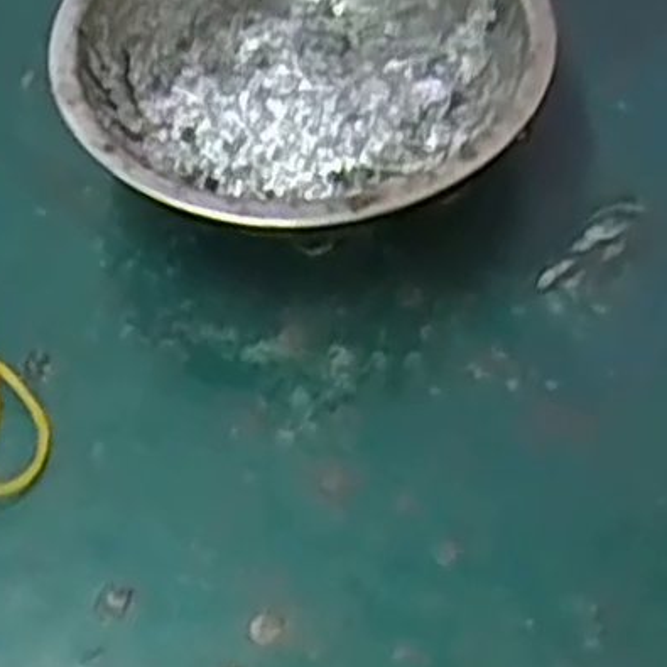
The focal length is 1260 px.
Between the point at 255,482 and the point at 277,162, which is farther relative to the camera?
the point at 277,162

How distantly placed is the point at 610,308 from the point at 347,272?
7.0 centimetres

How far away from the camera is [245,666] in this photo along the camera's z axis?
27.4 cm

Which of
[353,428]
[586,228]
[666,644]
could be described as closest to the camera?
[666,644]

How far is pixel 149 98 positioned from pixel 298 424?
0.360 feet

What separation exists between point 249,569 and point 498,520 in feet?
0.194

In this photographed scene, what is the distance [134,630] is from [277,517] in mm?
42

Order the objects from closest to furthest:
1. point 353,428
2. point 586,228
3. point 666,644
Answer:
point 666,644 → point 353,428 → point 586,228

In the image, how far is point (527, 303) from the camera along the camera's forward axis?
32.7cm

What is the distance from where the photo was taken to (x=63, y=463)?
0.993 feet

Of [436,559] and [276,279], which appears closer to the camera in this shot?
[436,559]

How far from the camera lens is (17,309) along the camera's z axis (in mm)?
333

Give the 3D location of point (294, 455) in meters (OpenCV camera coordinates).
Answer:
(-0.009, 0.030, 0.304)

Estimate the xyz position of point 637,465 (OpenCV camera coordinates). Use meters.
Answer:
(0.073, 0.032, 0.301)

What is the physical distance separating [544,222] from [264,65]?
0.090m

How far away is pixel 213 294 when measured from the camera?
333mm

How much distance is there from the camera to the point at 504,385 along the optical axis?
0.315m

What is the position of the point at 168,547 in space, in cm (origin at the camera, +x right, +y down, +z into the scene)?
(-3.8, 5.0, 28.9)

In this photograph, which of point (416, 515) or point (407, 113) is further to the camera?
point (407, 113)

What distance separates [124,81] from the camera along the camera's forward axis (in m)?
0.349

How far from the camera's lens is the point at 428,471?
11.84 inches

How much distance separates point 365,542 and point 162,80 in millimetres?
153

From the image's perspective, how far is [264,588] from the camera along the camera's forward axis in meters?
0.284
